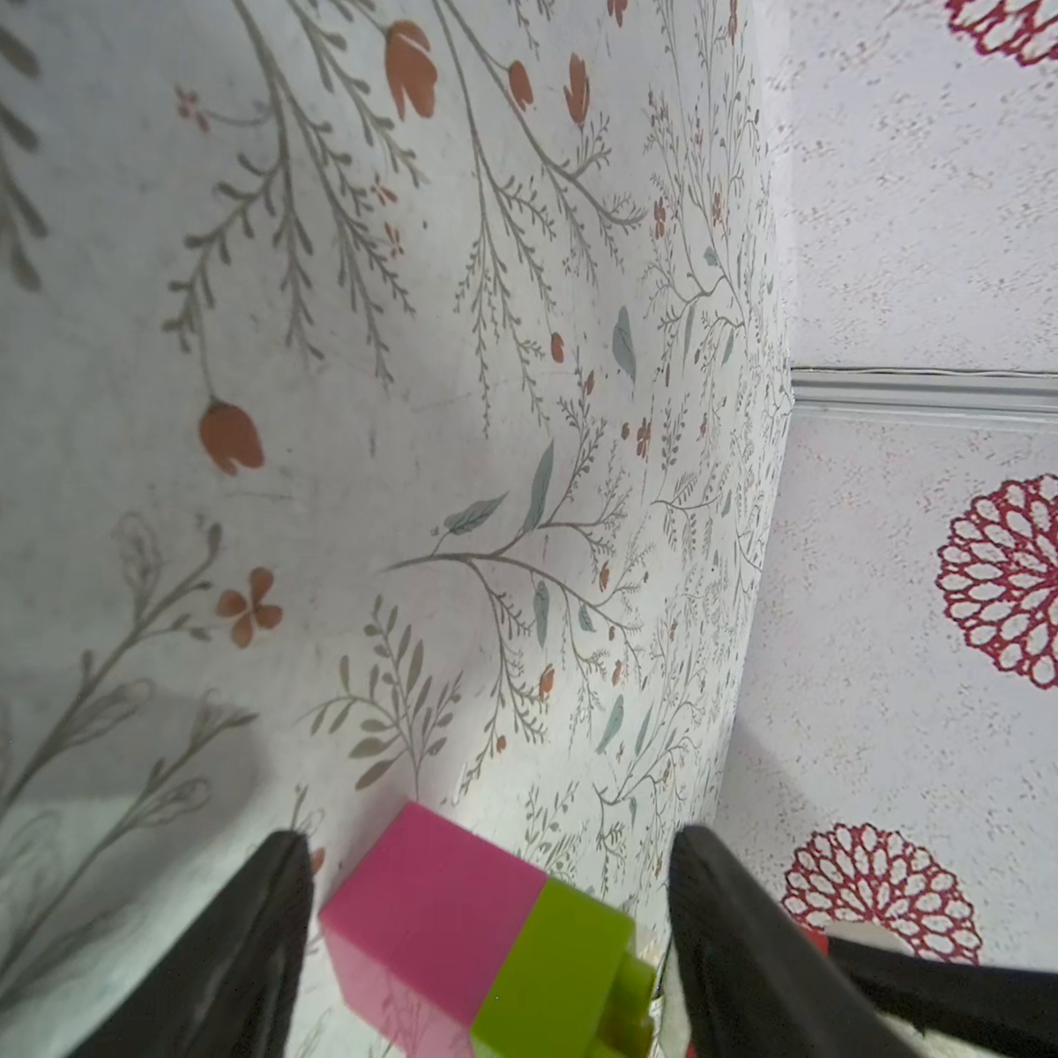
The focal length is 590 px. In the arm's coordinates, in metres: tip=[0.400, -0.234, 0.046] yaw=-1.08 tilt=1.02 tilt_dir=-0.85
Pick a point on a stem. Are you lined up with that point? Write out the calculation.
Stem: pixel (555, 971)
Going straight down, the gripper lands at: (328, 769)
Gap right in the picture ≈ 0.007 m
Gap up in the picture ≈ -0.025 m
Picture right, in the arm's axes = (cos(yaw), sin(yaw)) = (cos(-1.08), sin(-1.08)) = (0.471, -0.882)
Picture up, in the arm's axes = (-sin(yaw), cos(yaw)) = (0.882, 0.471)
Move = gap right × picture right + gap up × picture up = 0.007 × (0.471, -0.882) + (-0.025) × (0.882, 0.471) = (-0.019, -0.018) m
New position = tip + move = (0.400, -0.234) + (-0.019, -0.018) = (0.381, -0.252) m
Distance to move = √((-0.019)² + (-0.018)²) = 0.026 m
Lined up (within 0.02 m)? 0.026 ≥ 0.02, so no
